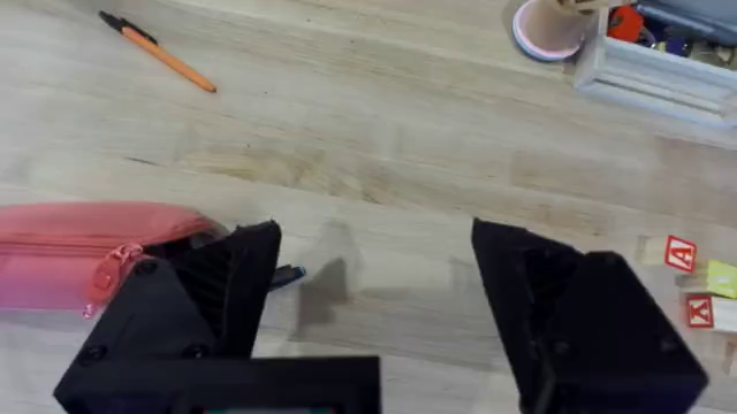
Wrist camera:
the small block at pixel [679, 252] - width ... 2.8 cm.
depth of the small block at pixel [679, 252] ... 39.5 cm.
